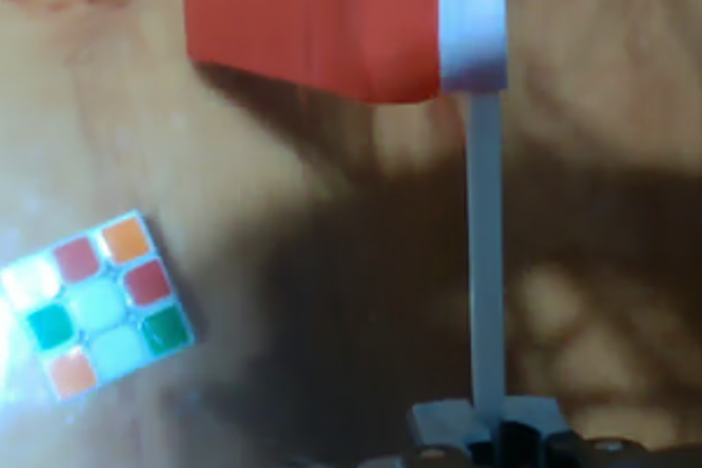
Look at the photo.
Width of the small multicoloured cube greater than 0.068 m? -> no
Camera distance of the small multicoloured cube? Reply in plain English. -> About 0.385 m.
